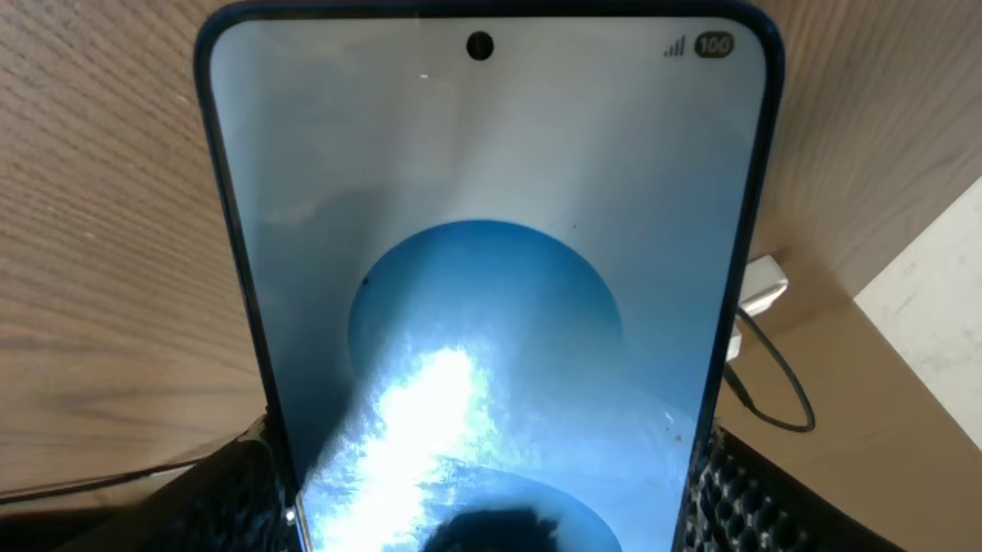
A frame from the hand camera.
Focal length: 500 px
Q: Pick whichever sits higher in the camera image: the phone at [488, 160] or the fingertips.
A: The phone at [488, 160]
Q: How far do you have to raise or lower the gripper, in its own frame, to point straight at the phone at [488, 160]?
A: Up 5.6 cm
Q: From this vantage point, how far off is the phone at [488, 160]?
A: 7.0 cm
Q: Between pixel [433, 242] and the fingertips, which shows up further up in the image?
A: Pixel [433, 242]
